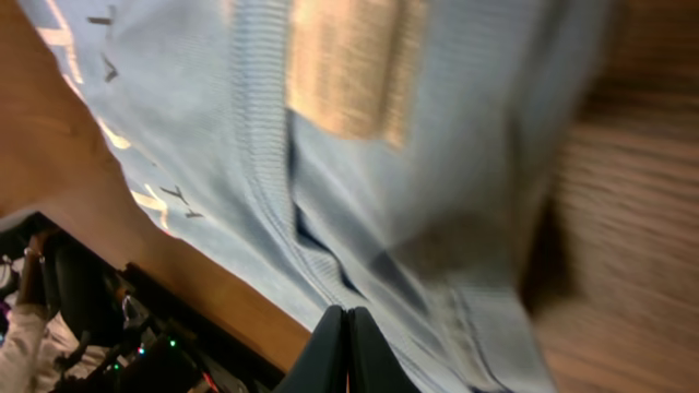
The planar move that aligns the end effector with the cloth at (372, 225) is 0.007 m to the right and 0.023 m up.
Seen from the camera, the small tag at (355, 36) lies at a depth of 0.072 m.
The fingertips would draw even with the cloth at (372, 225) after a forward move of 0.014 m.
The horizontal offset in the image from the tool tip to the small tag is 0.002 m to the right.
In image space, the end effector points at the small tag after moving up.
